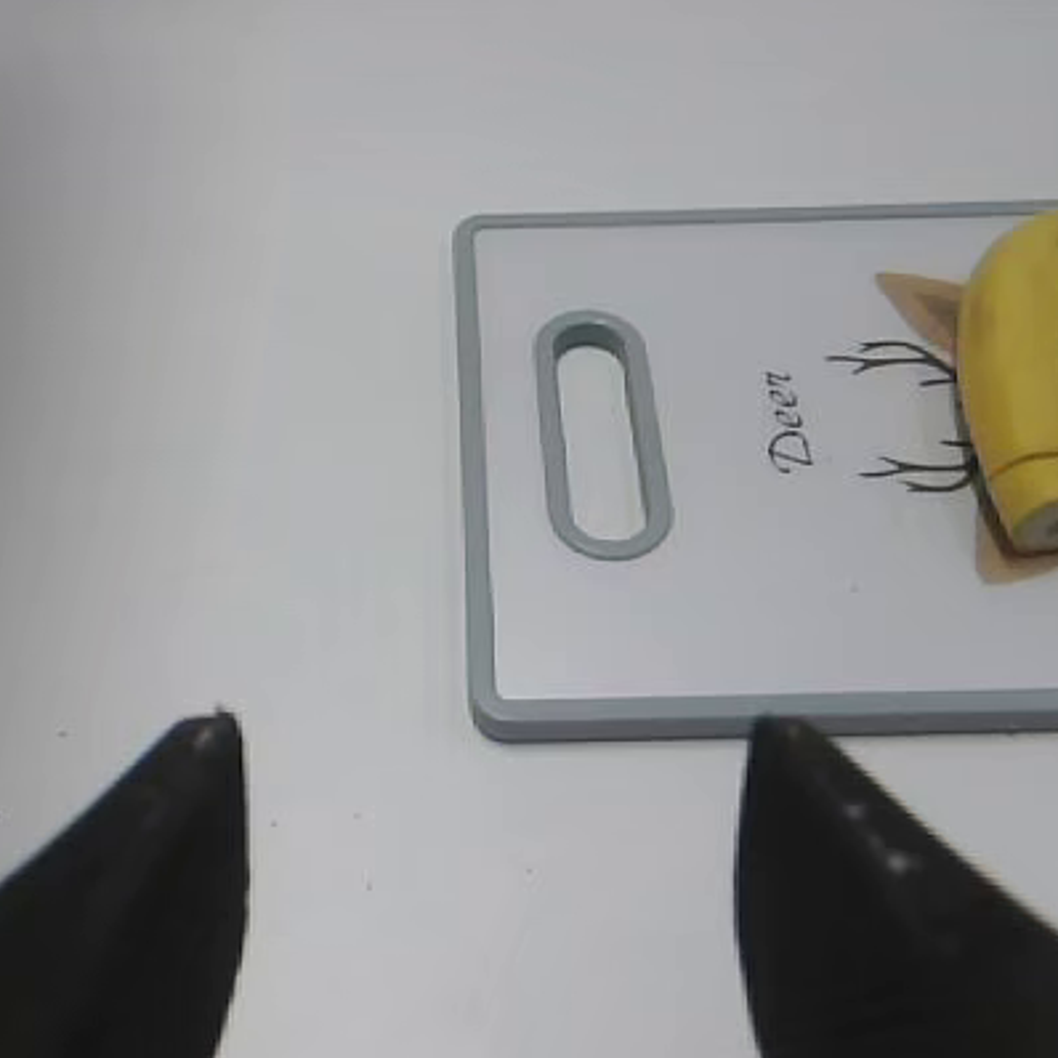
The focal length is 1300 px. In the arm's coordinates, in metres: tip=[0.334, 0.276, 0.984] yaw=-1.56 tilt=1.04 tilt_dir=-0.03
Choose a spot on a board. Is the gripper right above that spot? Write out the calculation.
Board: pixel (527, 668)
Spot straight below the gripper: below the image
Gap right in the image ≈ 0.028 m
Gap up in the image ≈ 0.146 m
Image right, in the arm's axes = (cos(yaw), sin(yaw)) = (cos(-1.56), sin(-1.56)) = (0.011, -1.000)
Image up, in the arm's axes = (-sin(yaw), cos(yaw)) = (1.000, 0.011)
Move = gap right * image right + gap up * image up = 0.028 * (0.011, -1.000) + 0.146 * (1.000, 0.011) = (0.146, -0.026) m
New position = tip + move = (0.334, 0.276) + (0.146, -0.026) = (0.480, 0.250) m
Length of the move = sqrt(0.146^2 + (-0.026)^2) = 0.148 m
Lined up (within 0.02 m)? 0.148 >= 0.02, so no
